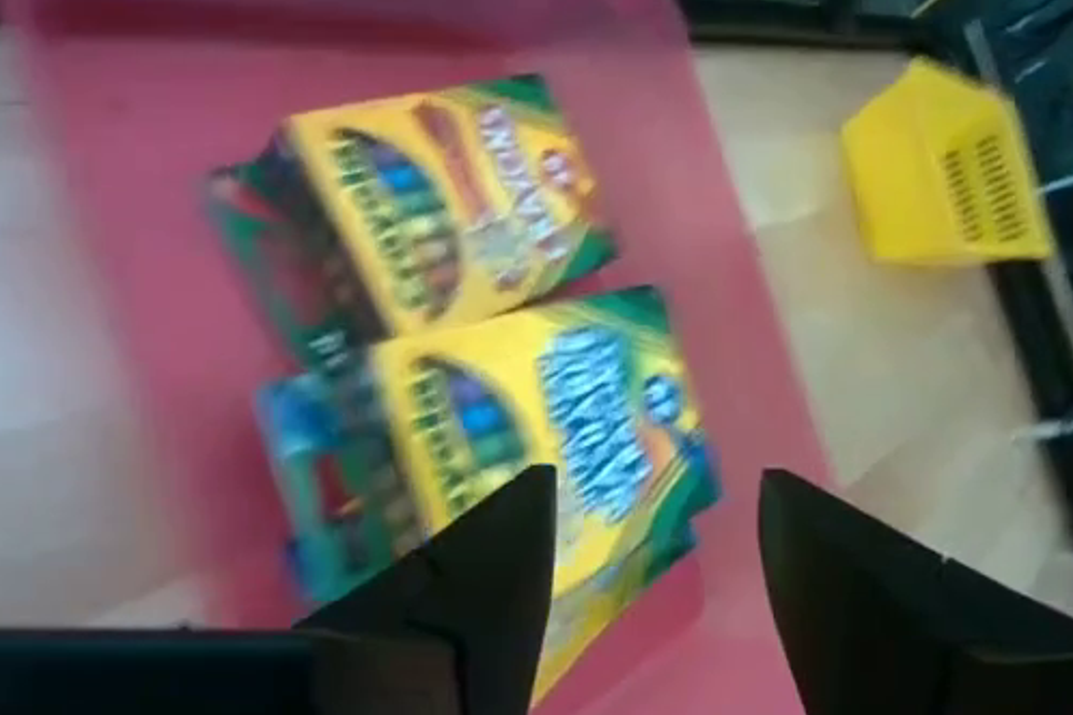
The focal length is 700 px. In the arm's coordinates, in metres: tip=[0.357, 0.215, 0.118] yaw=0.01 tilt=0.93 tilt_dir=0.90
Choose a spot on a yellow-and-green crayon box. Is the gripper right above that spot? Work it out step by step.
Yellow-and-green crayon box: at (434, 186)
Spot straight below the gripper: (349, 546)
Error right in the image: about 0.000 m
Error up in the image: about 0.101 m
Image right, in the arm's axes = (cos(yaw), sin(yaw)) = (cos(0.01), sin(0.01)) = (1.000, 0.010)
Image up, in the arm's axes = (-sin(yaw), cos(yaw)) = (-0.010, 1.000)
Move = error right * image right + error up * image up = 0.000 * (1.000, 0.010) + 0.101 * (-0.010, 1.000) = (-0.001, 0.101) m
Goal = tip + move = (0.357, 0.215) + (-0.001, 0.101) = (0.356, 0.316) m
Length of the move = sqrt((-0.001)^2 + 0.101^2) = 0.101 m
Lined up (within 0.02 m)? 0.101 >= 0.02, so no
